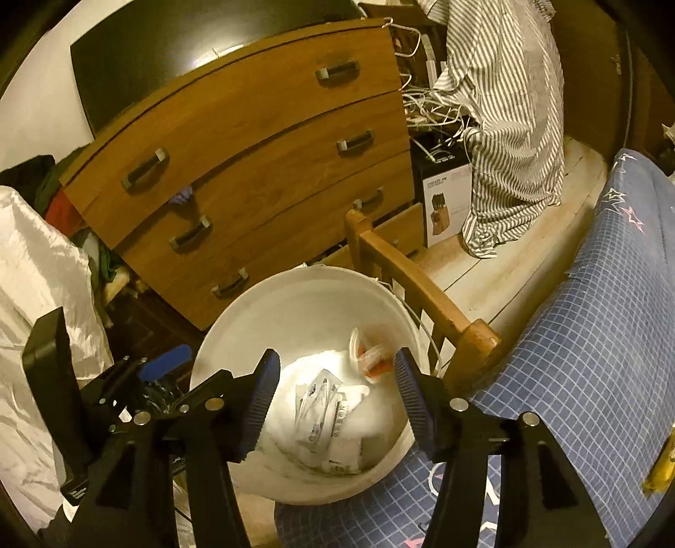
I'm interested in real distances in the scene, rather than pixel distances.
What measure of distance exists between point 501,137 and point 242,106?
0.776m

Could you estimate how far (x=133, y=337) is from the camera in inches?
22.35

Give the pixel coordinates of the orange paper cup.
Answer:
(368, 354)

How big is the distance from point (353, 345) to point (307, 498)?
8.04 inches

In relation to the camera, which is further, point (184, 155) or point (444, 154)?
point (444, 154)

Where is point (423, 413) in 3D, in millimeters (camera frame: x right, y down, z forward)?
(29, 41, 76)

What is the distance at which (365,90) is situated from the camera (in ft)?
1.445

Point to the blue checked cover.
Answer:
(590, 358)

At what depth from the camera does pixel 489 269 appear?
78.7cm

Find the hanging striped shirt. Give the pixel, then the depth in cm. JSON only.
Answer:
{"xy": [511, 117], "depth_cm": 61.6}

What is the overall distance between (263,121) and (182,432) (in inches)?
19.61

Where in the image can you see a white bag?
[39, 261]

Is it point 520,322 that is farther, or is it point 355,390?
point 520,322

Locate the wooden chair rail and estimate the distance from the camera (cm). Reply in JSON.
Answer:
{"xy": [413, 287], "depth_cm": 26.2}

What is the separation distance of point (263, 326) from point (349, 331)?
112 mm

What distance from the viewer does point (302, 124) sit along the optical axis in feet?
1.446

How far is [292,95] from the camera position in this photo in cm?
38.5

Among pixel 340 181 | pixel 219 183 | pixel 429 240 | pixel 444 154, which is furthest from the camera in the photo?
pixel 429 240

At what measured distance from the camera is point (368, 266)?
33.9cm

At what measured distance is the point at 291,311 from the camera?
316 mm

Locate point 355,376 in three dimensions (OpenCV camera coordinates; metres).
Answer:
(0.028, 0.122, 0.352)

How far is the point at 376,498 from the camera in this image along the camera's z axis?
0.161 m
